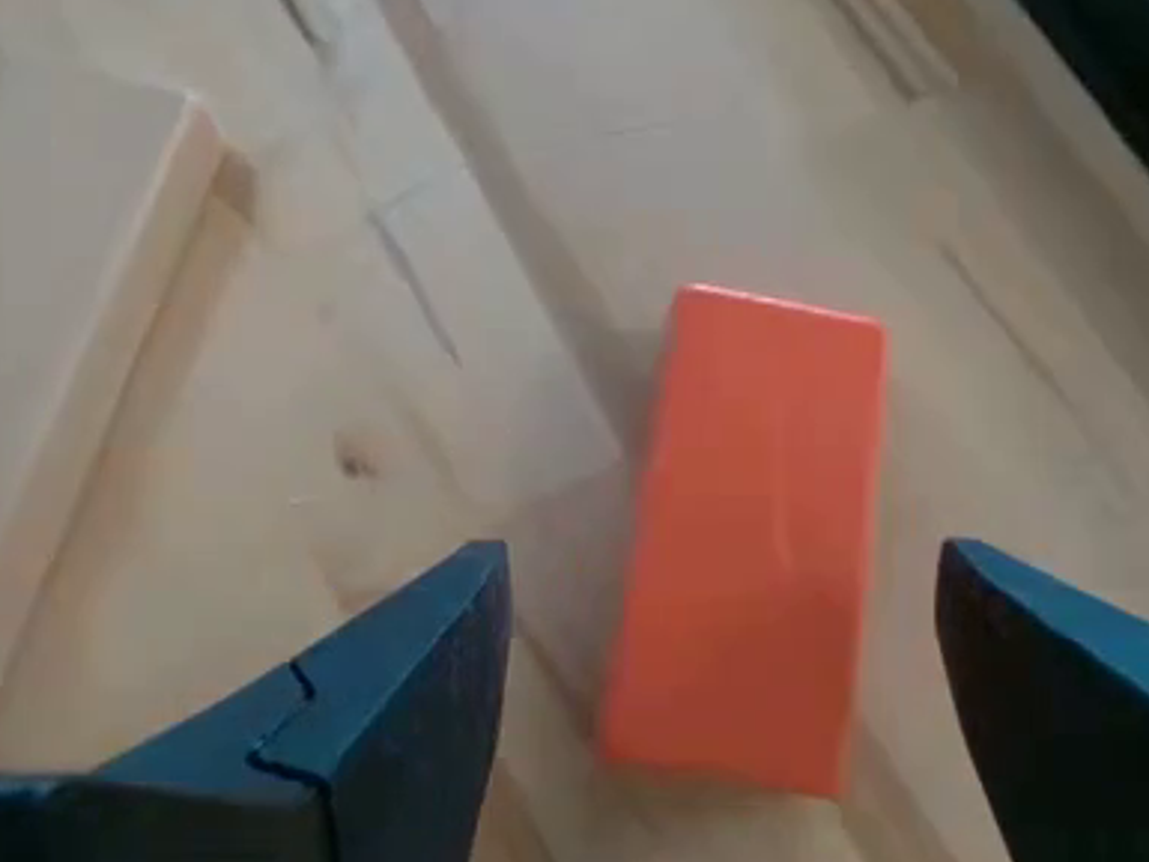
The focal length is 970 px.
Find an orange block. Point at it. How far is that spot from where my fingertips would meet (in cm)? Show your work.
Where the fingertips would meet: at (737, 579), depth ≈ 10.9 cm
Orange block: at (738, 636), depth ≈ 11.5 cm
Forward = object depth - fingertip depth = 11.5 - 10.9 = 0.6 cm
Right of the fingertips ≈ 0.1 cm
Down from the fingertips ≈ 0.8 cm
Straight-line distance = √(forward² + right² + down²) = √(0.6² + 0.1² + 0.8²) = 1.0 cm
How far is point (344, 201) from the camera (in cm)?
14.5
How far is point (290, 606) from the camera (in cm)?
12.7
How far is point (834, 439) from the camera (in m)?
0.123
